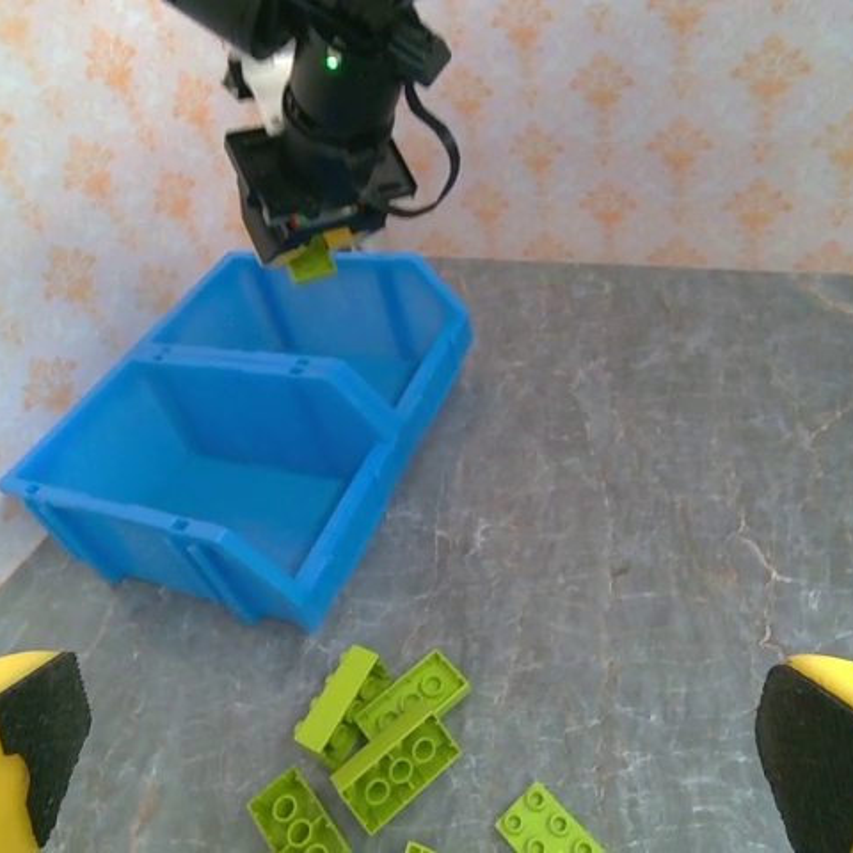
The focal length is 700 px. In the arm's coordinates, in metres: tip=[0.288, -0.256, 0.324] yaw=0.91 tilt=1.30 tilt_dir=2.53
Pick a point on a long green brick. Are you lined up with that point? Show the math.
Long green brick: at (413, 750)
Going straight down, the gripper lands: below the image
Error right in the image ≈ -0.066 m
Error up in the image ≈ 0.118 m
Image right, in the arm's axes = (cos(yaw), sin(yaw)) = (cos(0.91), sin(0.91)) = (0.614, 0.790)
Image up, in the arm's axes = (-sin(yaw), cos(yaw)) = (-0.790, 0.614)
Move = error right · image right + error up · image up = -0.066 · (0.614, 0.790) + 0.118 · (-0.790, 0.614) = (-0.134, 0.020) m
Goal = tip + move = (0.288, -0.256) + (-0.134, 0.020) = (0.154, -0.236) m
Distance to move = √((-0.134)² + 0.020²) = 0.135 m
Lined up (within 0.02 m)? 0.135 ≥ 0.02, so no
